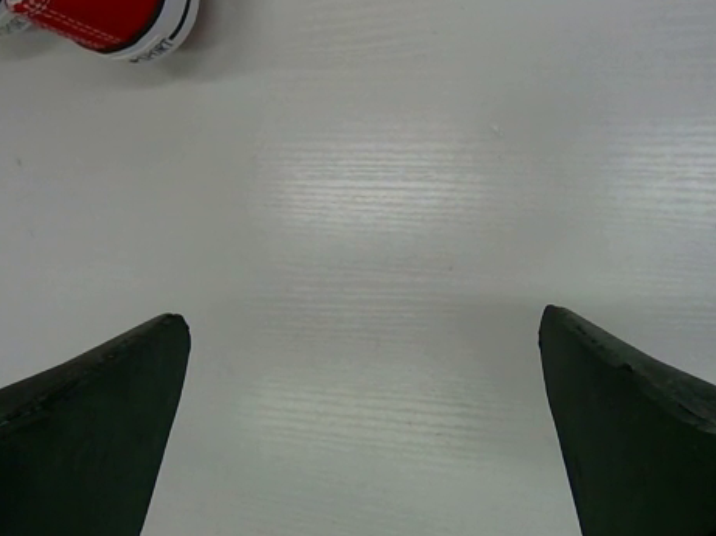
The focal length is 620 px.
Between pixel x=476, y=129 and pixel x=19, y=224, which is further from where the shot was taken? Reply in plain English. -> It would be pixel x=19, y=224.
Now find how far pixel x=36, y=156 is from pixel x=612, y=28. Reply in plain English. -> The distance is about 0.320 m.
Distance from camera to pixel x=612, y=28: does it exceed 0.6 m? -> No
